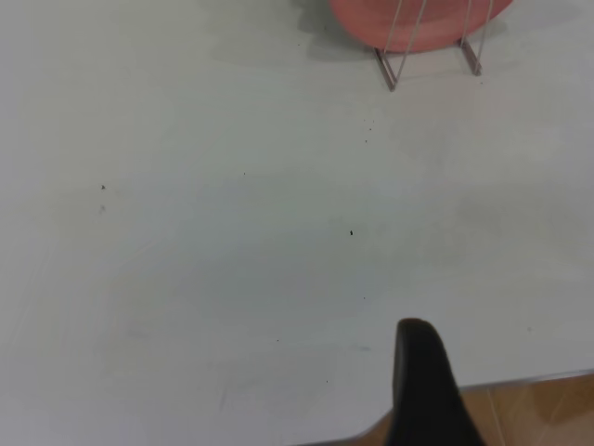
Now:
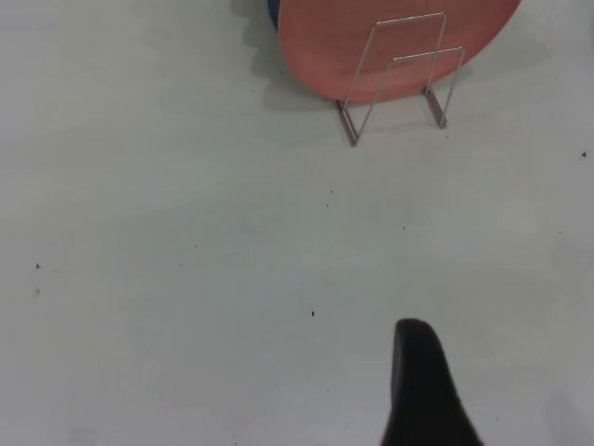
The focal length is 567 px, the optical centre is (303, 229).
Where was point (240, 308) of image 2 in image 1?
[284, 228]
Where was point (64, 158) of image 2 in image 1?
[129, 99]
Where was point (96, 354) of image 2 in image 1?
[154, 262]
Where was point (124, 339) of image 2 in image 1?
[179, 250]
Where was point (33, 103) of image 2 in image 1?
[103, 54]
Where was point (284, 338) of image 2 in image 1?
[324, 254]
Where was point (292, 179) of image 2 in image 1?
[334, 119]
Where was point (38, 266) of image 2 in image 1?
[103, 187]
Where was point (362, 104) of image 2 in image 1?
[400, 54]
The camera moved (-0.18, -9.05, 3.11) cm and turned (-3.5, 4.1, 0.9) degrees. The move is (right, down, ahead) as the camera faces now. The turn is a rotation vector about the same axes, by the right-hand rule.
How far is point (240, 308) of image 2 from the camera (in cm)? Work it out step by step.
In image 1: (284, 228)
Lens distortion: small
With the camera's turn undone = (284, 228) rotated by (3.5, -4.1, -0.9) degrees = (243, 194)
Parallax in y = 194 - 308 = -114 px
Pixels from centre = 194 - 229 = -35 px
Depth = (focal length · move down - pixels from centre · move ahead) / parallax = (567 · (-9.05) - (-35) · 3.11) / (-114) = (-5131.35 - (-108.85)) / (-114) = -5022.5 / (-114) = 44.1 cm
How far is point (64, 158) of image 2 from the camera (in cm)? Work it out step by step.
In image 1: (129, 99)
Lens distortion: small
With the camera's turn undone = (129, 99) rotated by (3.5, -4.1, -0.9) degrees = (78, 61)
Parallax in y = 61 - 158 = -97 px
Pixels from centre = 61 - 229 = -168 px
Depth = (focal length · move down - pixels from centre · move ahead) / parallax = (567 · (-9.05) - (-168) · 3.11) / (-97) = (-5131.35 - (-522.48)) / (-97) = -4608.87 / (-97) = 47.5 cm
